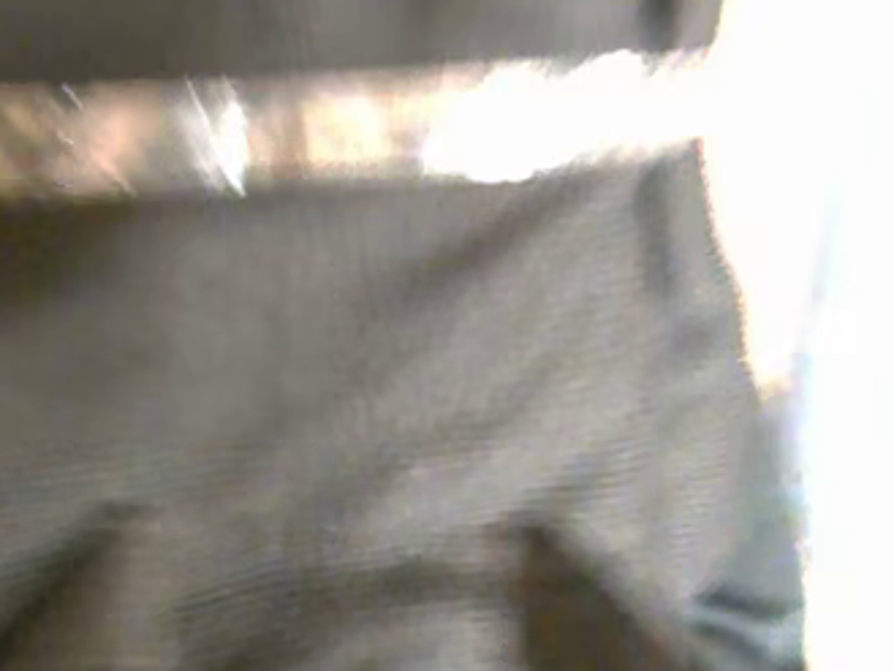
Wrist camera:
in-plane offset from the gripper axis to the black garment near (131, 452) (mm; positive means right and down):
-37, 35
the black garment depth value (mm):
162
